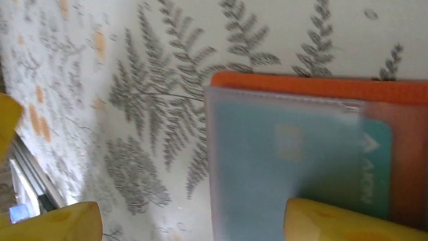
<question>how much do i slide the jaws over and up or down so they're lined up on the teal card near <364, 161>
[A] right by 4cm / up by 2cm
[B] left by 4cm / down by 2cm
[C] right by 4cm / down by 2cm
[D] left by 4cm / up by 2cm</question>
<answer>A</answer>
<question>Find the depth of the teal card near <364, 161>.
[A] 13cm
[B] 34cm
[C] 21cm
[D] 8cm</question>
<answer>D</answer>
